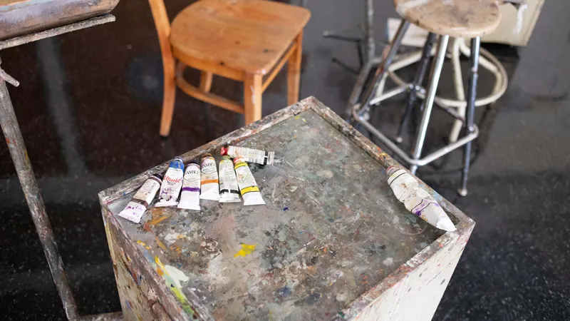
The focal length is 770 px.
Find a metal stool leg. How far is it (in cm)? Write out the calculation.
Location: (470, 110)
Edge pixels: (463, 195), (476, 37)
Span in the image = sqrt((476 - 463)**2 + (195 - 37)**2) = 159 px
True span ~ 42.5 cm
Depth = focal length * true span / span in the image = 770 * 42.5 / 159 = 205.8 cm
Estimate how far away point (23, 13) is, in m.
1.351
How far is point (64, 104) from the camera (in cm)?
252.3
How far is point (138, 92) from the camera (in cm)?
261.0
